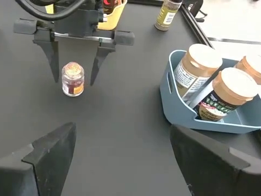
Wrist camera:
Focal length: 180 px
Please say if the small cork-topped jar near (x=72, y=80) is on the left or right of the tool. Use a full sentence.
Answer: To line up with the small cork-topped jar near (x=72, y=80), the gripper must shift left.
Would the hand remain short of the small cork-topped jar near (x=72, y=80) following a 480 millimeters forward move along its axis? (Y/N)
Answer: N.
